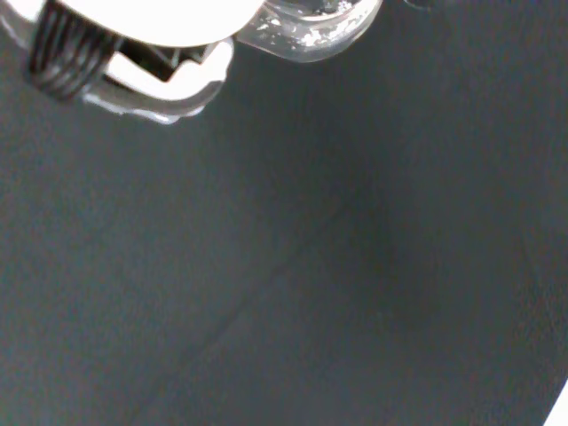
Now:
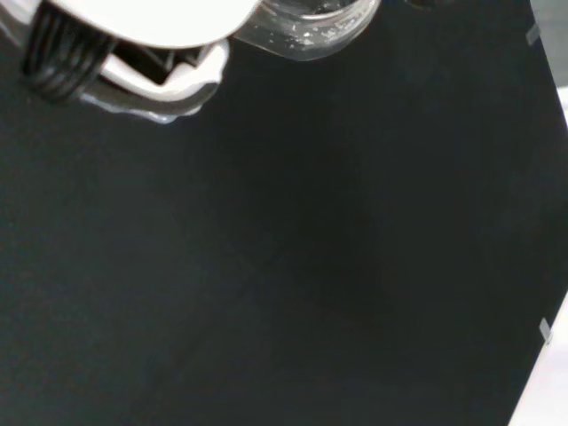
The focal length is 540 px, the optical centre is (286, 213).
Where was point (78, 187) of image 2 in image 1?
[118, 149]
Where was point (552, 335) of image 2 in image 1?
out of view
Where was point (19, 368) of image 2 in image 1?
[48, 332]
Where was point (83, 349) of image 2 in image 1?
[115, 317]
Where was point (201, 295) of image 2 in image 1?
[237, 271]
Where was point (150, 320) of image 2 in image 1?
[184, 293]
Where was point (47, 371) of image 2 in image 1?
[77, 337]
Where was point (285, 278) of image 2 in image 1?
[323, 260]
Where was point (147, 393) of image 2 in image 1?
[177, 368]
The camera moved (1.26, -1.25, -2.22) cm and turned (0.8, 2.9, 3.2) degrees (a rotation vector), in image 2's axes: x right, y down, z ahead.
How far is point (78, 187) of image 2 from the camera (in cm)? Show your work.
Same point in image 1: (118, 149)
Lens distortion: small
With the camera's turn undone = (118, 149) rotated by (-0.8, -2.9, -3.2) degrees = (85, 166)
Parallax in y = 166 - 187 = -21 px
Pixels from centre = 166 - 213 = -47 px
Depth = (focal length * move down - pixels from centre * move ahead) / parallax = (540 * (-1.25) - (-47) * (-2.22)) / (-21) = (-675 - 104.34) / (-21) = -779.34 / (-21) = 37.1 cm
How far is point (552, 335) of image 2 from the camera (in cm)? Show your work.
Same point in image 1: out of view, so can't triangulate
Depth: about 81.8 cm
